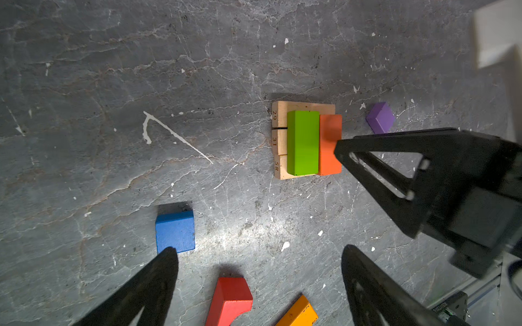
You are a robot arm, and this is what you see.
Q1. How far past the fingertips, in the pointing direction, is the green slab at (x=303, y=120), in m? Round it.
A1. Roughly 0.11 m ahead of the tips.

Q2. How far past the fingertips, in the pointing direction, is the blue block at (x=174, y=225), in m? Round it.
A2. Roughly 0.05 m ahead of the tips.

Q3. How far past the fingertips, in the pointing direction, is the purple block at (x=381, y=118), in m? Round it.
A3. Roughly 0.17 m ahead of the tips.

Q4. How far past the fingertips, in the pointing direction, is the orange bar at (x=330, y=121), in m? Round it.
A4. Roughly 0.12 m ahead of the tips.

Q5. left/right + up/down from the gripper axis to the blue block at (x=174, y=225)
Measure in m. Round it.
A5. To line the gripper up with the blue block at (x=174, y=225) in its own frame, it should move 0.07 m left and 0.03 m down.

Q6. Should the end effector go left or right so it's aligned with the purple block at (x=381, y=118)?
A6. Pretty sure it's right.

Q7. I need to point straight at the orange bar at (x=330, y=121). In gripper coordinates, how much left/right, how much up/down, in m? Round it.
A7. Aligning the claw with the orange bar at (x=330, y=121) in the gripper's frame takes 0.08 m right and 0.03 m up.

